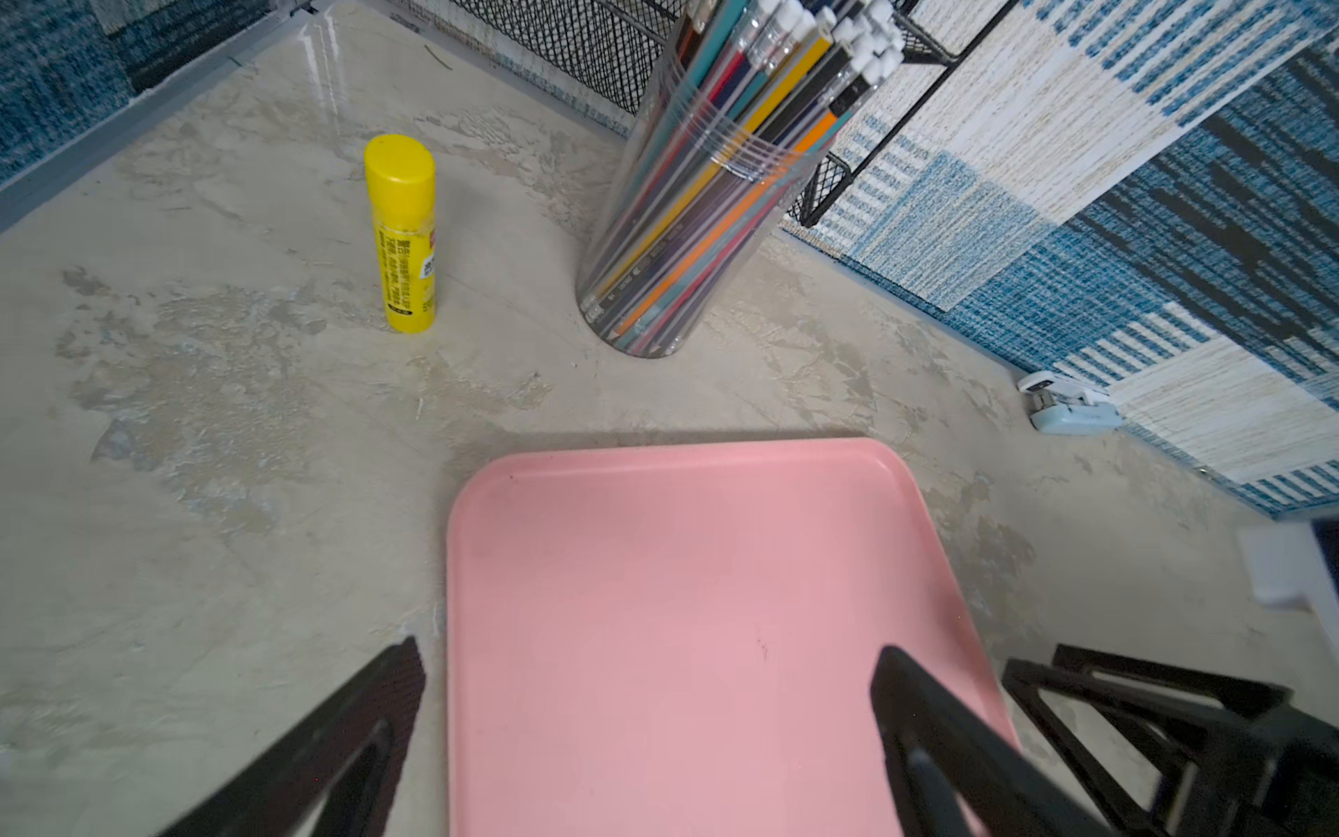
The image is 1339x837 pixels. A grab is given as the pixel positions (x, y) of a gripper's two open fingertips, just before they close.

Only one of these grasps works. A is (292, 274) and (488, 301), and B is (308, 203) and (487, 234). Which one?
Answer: B

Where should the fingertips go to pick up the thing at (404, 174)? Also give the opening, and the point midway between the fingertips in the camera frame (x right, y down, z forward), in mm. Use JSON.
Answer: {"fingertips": [[340, 216], [461, 226]], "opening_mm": 46, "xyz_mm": [-104, -74, 202]}

